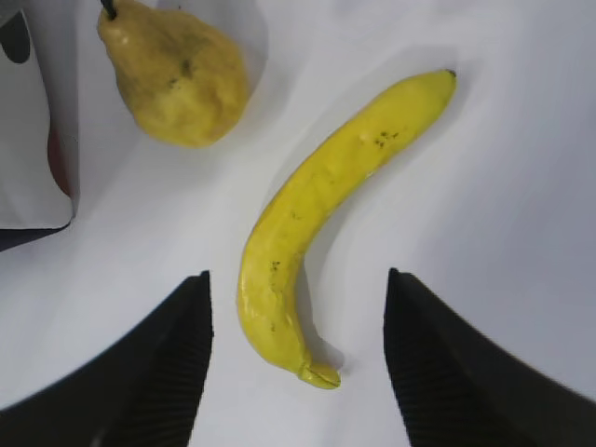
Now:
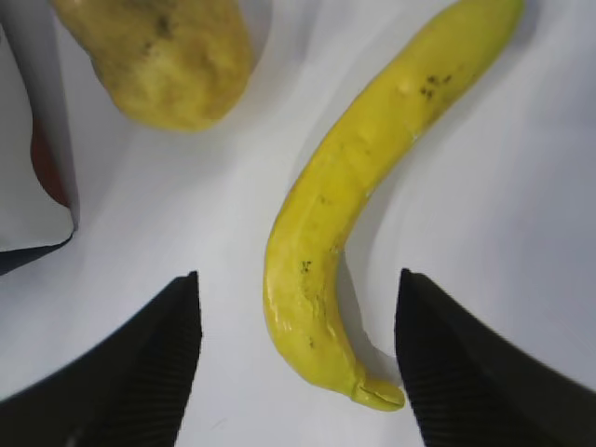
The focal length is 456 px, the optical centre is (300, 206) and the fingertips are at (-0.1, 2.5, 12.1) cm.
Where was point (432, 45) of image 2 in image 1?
[387, 109]
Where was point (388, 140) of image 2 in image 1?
[348, 174]
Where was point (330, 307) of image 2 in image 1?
[289, 300]
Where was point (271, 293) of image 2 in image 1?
[244, 285]
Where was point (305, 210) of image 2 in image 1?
[279, 221]
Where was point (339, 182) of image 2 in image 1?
[307, 203]
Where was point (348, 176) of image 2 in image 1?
[315, 198]
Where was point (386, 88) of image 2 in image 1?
[349, 136]
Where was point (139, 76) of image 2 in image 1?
[161, 103]
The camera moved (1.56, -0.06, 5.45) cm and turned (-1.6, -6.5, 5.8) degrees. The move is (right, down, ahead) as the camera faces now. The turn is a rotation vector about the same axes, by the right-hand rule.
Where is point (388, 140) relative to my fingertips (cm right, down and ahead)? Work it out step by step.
Match in image 1: (348, 174)
Lens distortion: small
With the camera's turn undone = (348, 174) rotated by (1.6, 6.5, -5.8) degrees = (397, 153)
Disparity in y = 153 - 140 = 13 px
Pixels from centre = 153 - 206 = -53 px
Depth = (focal length · move down - pixels from centre · move ahead) / disparity = (456 · (-0.06) - (-53) · 5.45) / 13 = (-27.36 - (-288.85)) / 13 = 261.49 / 13 = 20.1 cm
Right of the camera = (x - centre x) · depth / focal length = (388 - 300) · 20.1 / 456 = 3.9 cm
Down from the camera = (y - centre y) · depth / focal length = (140 - 206) · 20.1 / 456 = -2.9 cm
Offset = (right, down, depth) - fingertips = (3.9, -2.9, 20.1) - (-0.1, 2.5, 12.1) = (4.0, -5.4, 8.0) cm
Between the fingers? no
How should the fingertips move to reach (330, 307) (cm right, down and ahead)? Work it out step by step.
Match in image 1: (289, 300)
Lens distortion: small
With the camera's turn undone = (289, 300) rotated by (1.6, 6.5, -5.8) degrees = (350, 285)
Disparity in y = 285 - 307 = -22 px
Pixels from centre = 285 - 206 = 79 px
Depth = (focal length · move down - pixels from centre · move ahead) / disparity = (456 · (-0.06) - 79 · 5.45) / (-22) = (-27.36 - 430.55) / (-22) = -457.91 / (-22) = 20.8 cm
Right of the camera = (x - centre x) · depth / focal length = (330 - 300) · 20.8 / 456 = 1.4 cm
Down from the camera = (y - centre y) · depth / focal length = (307 - 206) · 20.8 / 456 = 4.6 cm
Offset = (right, down, depth) - fingertips = (1.4, 4.6, 20.8) - (-0.1, 2.5, 12.1) = (1.5, 2.1, 8.7) cm
Between the fingers? no
